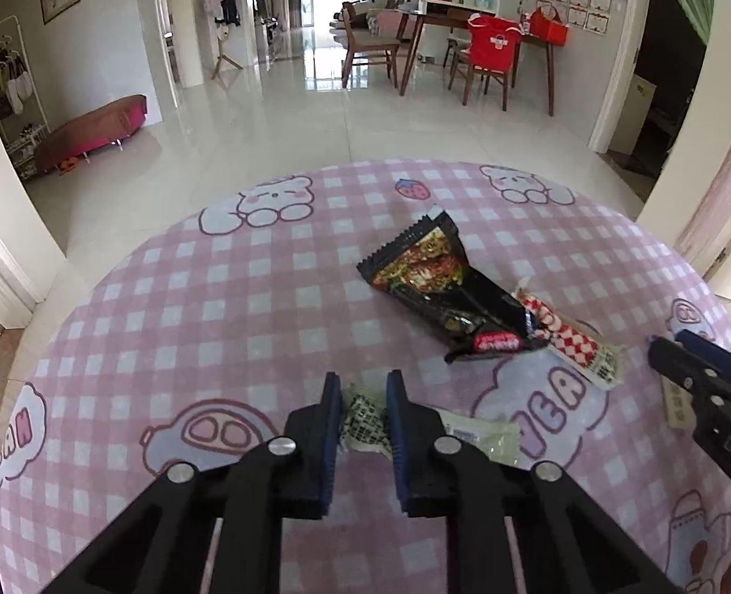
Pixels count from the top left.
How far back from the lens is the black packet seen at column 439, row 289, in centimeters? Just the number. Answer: 14.2
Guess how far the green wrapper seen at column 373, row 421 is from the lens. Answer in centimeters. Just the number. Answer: 10.9
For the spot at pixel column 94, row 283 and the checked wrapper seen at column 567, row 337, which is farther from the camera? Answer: spot at pixel column 94, row 283
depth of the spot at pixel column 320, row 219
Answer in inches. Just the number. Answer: 7.2
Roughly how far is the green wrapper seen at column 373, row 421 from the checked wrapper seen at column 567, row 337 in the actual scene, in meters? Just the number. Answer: 0.095
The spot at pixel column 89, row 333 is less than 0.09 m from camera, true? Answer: no
